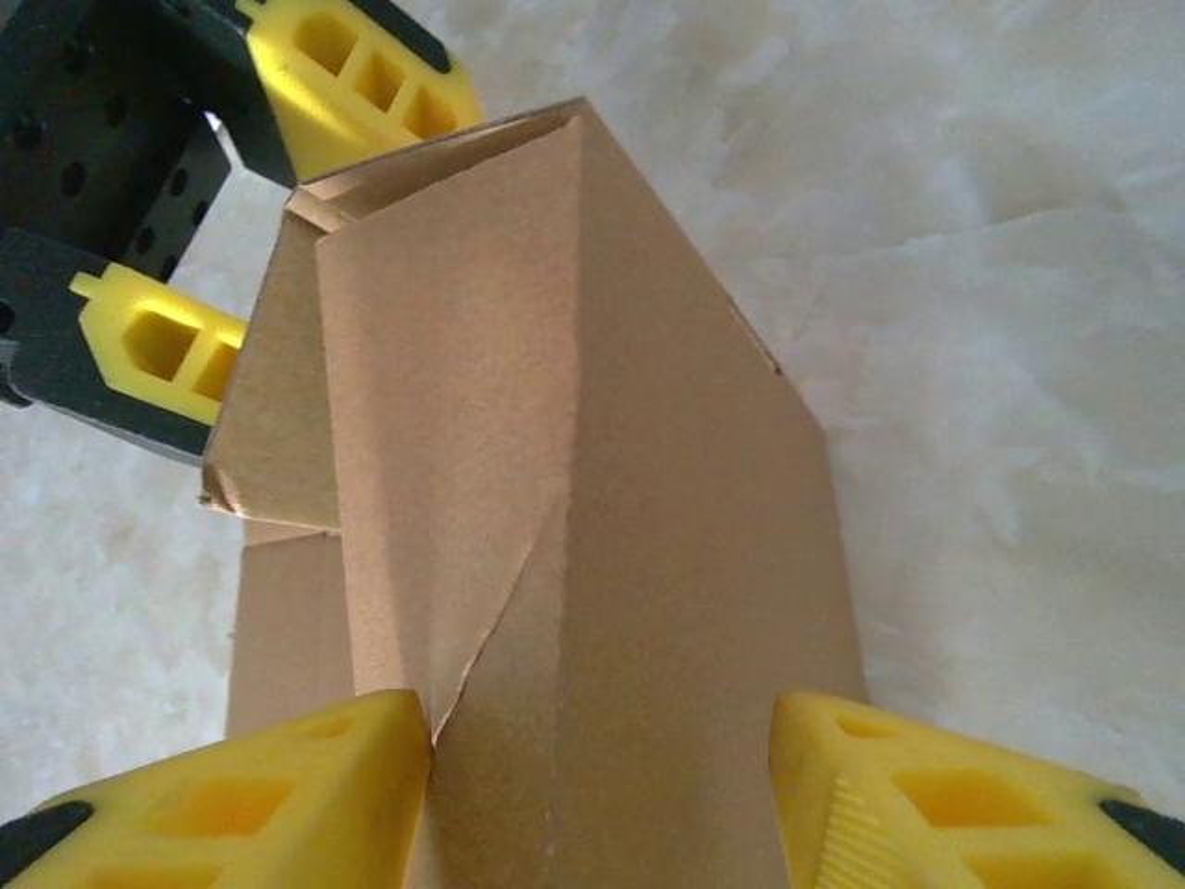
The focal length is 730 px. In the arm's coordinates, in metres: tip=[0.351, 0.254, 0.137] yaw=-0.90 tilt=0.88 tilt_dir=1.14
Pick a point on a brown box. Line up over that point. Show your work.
Brown box: pixel (586, 550)
Going straight down, the gripper lands at: (597, 727)
Error right in the image ≈ 0.005 m
Error up in the image ≈ 0.020 m
Image right, in the arm's axes = (cos(yaw), sin(yaw)) = (cos(-0.90), sin(-0.90)) = (0.622, -0.783)
Image up, in the arm's axes = (-sin(yaw), cos(yaw)) = (0.783, 0.622)
Move = error right × image right + error up × image up = 0.005 × (0.622, -0.783) + 0.020 × (0.783, 0.622) = (0.019, 0.009) m
Goal = tip + move = (0.351, 0.254) + (0.019, 0.009) = (0.370, 0.263) m
Distance to move = √(0.019² + 0.009²) = 0.021 m
Lined up already (within 0.02 m)? 0.021 ≥ 0.02, so no
